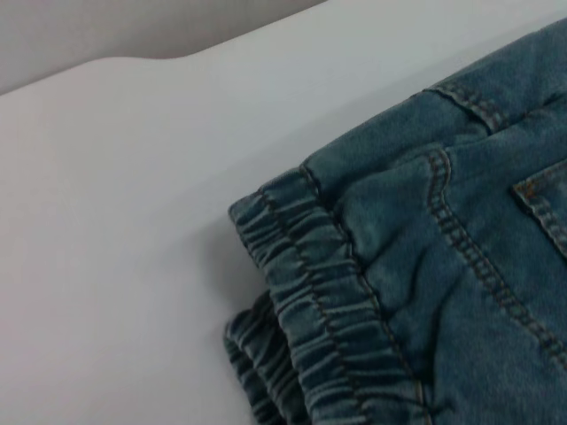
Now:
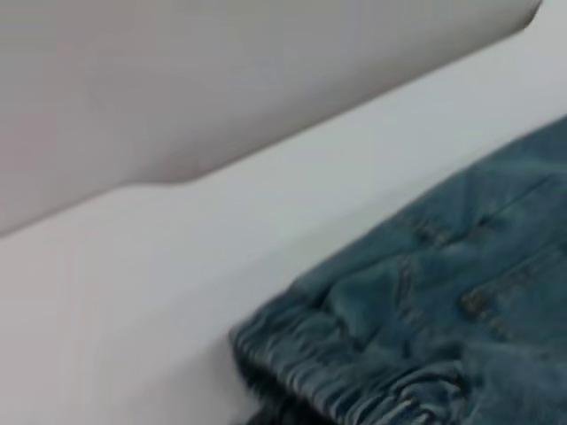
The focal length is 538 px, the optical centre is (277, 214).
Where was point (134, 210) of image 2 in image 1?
[115, 95]
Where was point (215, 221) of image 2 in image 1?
[213, 113]
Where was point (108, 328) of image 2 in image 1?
[82, 233]
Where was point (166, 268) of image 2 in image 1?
[152, 166]
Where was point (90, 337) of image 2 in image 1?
[60, 242]
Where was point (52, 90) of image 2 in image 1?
out of view
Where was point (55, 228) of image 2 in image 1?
[20, 112]
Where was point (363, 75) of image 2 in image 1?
out of view
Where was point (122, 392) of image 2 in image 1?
[97, 307]
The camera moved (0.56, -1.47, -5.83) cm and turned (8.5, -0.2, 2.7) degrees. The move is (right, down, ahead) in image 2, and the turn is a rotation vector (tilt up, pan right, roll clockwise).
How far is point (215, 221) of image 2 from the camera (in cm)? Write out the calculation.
Match in image 1: (213, 113)
Lens distortion: small
Without the rotation = (213, 113) rotated by (-8.5, 0.2, -2.7) degrees = (213, 197)
Shift in y = 197 - 221 = -24 px
Pixels from centre = 197 - 214 = -17 px
Depth = (focal length * move down - pixels from centre * move ahead) / shift = (538 * (-1.47) - (-17) * (-5.83)) / (-24) = (-790.86 - 99.11) / (-24) = -889.97 / (-24) = 37.1 cm
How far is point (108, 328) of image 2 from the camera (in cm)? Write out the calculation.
Match in image 1: (82, 233)
Lens distortion: small
Without the rotation = (82, 233) rotated by (-8.5, 0.2, -2.7) degrees = (84, 323)
Shift in x = 84 - 108 = -24 px
Pixels from centre = 84 - 277 = -193 px
Depth = (focal length * move right - pixels from centre * move ahead) / shift = (538 * 0.56 - (-193) * (-5.83)) / (-24) = (301.28 - 1125.19) / (-24) = -823.91 / (-24) = 34.3 cm
